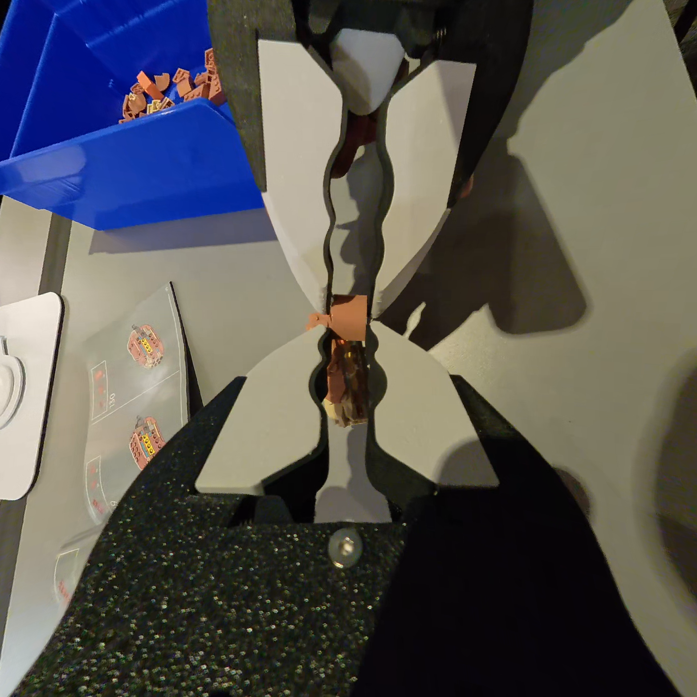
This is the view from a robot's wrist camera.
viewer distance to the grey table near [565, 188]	177 millimetres
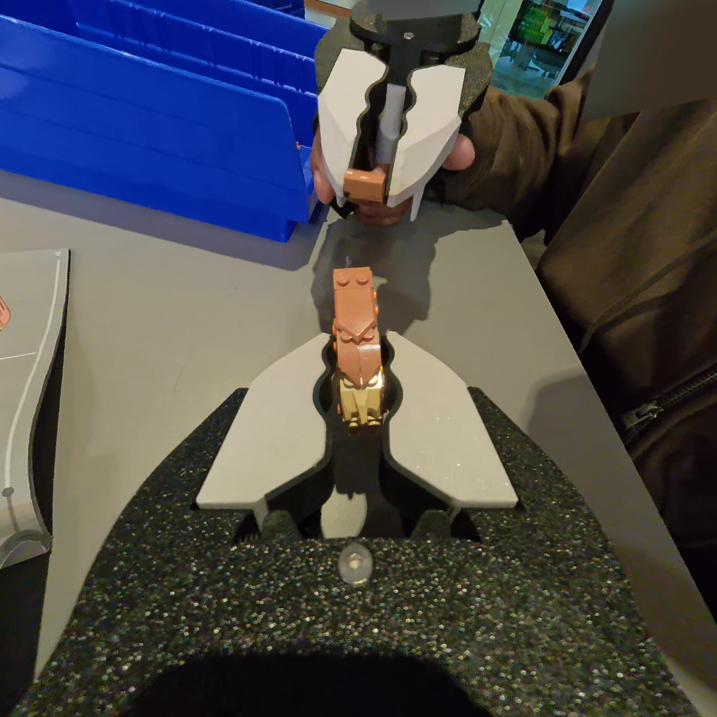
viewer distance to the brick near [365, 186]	124 millimetres
